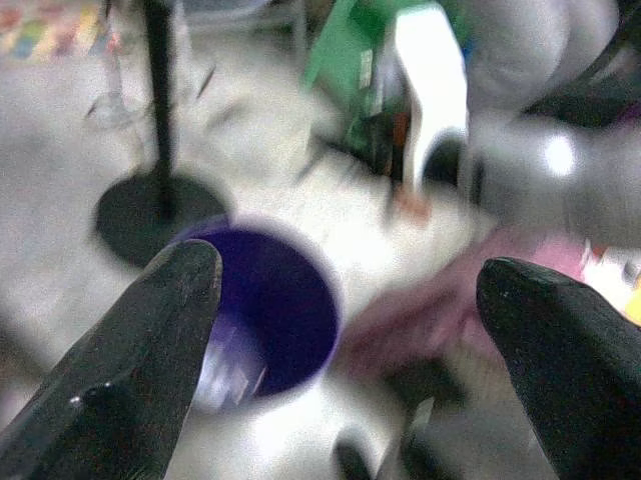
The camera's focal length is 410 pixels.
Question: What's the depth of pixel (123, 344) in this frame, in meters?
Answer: ~0.060 meters

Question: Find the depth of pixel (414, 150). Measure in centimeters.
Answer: ~24.3 centimeters

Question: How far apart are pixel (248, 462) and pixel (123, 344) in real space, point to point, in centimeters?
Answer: ~75.8 centimeters

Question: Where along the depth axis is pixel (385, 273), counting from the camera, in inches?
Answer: ~38.8 inches

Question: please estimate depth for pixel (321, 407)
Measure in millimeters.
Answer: ~799 millimeters

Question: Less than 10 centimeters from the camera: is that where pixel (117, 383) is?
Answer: Yes

